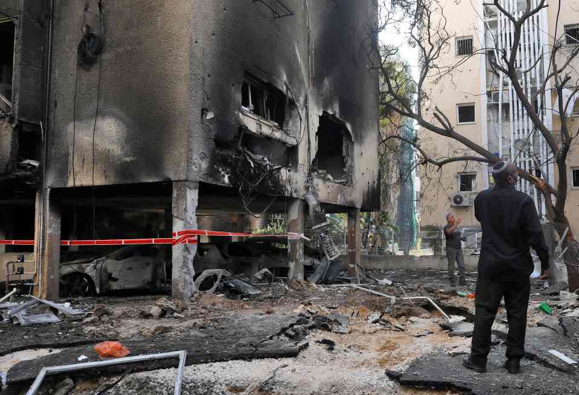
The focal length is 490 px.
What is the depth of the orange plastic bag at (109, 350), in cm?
483.2
